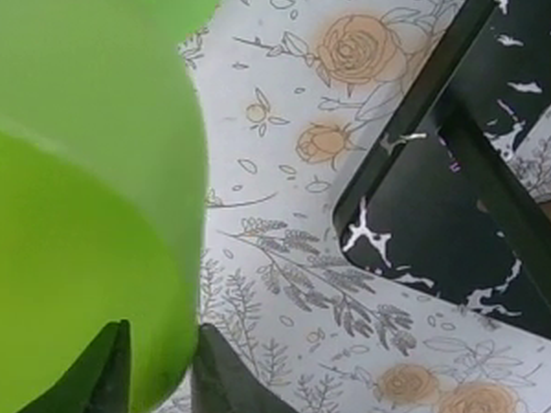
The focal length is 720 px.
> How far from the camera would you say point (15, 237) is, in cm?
Approx. 15.4 cm
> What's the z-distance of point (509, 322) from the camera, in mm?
Approx. 328 mm
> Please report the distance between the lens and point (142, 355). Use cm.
Approx. 14.2 cm
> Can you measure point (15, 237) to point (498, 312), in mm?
Approx. 231 mm
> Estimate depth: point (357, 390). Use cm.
Approx. 37.1 cm
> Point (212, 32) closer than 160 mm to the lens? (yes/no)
No
